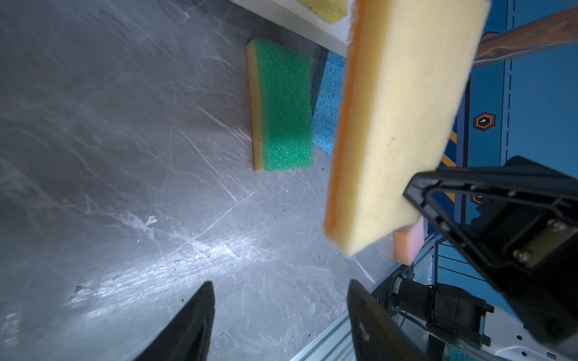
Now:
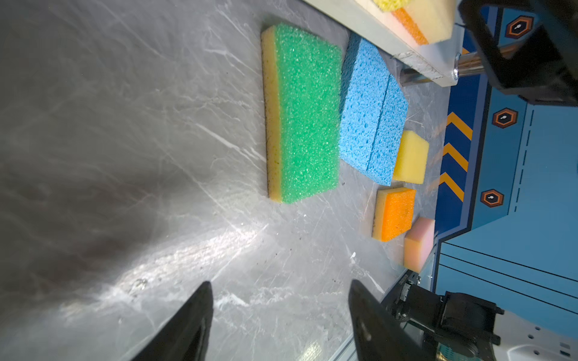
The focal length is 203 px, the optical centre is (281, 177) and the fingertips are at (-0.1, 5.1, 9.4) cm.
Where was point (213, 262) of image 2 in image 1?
[209, 213]
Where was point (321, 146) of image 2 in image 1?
[296, 130]
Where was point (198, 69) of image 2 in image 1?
[199, 68]
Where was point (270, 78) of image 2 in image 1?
[252, 77]
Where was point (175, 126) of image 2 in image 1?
[181, 106]
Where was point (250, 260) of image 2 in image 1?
[239, 219]
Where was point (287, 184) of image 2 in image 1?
[267, 156]
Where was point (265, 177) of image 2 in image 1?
[251, 153]
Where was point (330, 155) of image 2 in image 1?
[304, 138]
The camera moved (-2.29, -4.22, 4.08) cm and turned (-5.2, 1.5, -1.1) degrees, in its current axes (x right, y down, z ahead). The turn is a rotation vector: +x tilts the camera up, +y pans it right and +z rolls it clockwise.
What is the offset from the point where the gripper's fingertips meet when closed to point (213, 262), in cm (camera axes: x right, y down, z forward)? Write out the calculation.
Same point in image 1: (209, 213)
Lens distortion: small
With the camera's turn undone = (209, 213) rotated by (5.2, -1.5, 1.1) degrees = (203, 193)
Disparity in y = 193 - 262 = -69 px
Pixels from centre = 193 - 177 = 16 px
Depth = (focal length * move down - pixels from centre * move ahead) / disparity = (203 * (-4.22) - 16 * 4.08) / (-69) = (-856.66 - 65.28) / (-69) = -921.94 / (-69) = 13.4 cm
Right of the camera: about -4.5 cm
Down from the camera: about 5.3 cm
Offset = (right, down, depth) - fingertips = (-4.5, 5.3, 13.4) - (-0.1, 5.1, 9.4) = (-4.4, 0.2, 4.0) cm
Between the fingers? no
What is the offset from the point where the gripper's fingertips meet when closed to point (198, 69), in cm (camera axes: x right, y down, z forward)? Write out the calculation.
Same point in image 1: (199, 68)
Lens distortion: small, but non-square pixels can throw off triangulation
Depth: about 11.9 cm
Right of the camera: about -4.9 cm
Down from the camera: about -5.9 cm
Offset = (right, down, depth) - fingertips = (-4.9, -5.9, 11.9) - (-0.1, 5.1, 9.4) = (-4.8, -11.0, 2.5) cm
Between the fingers? no
